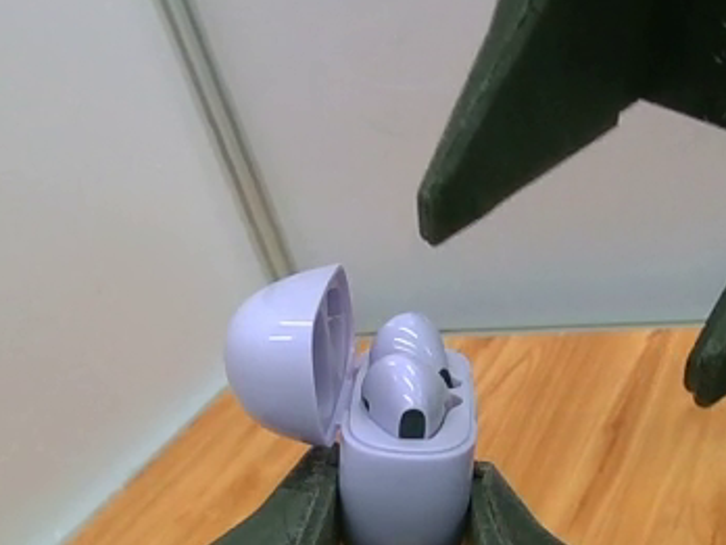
Q: please estimate depth for the spot at [134, 176]
Give it in m.
A: Around 0.868 m.
Q: Is the spot at [3, 36] nearer than 1.9 m to the camera or not? (Y/N)
A: Y.
Q: Report the depth value at the spot at [654, 418]. Give it in m.
A: Around 0.605 m.
Q: Compute the depth of the spot at [641, 326] in camera coordinates. Give it in m.
A: Around 0.802 m.
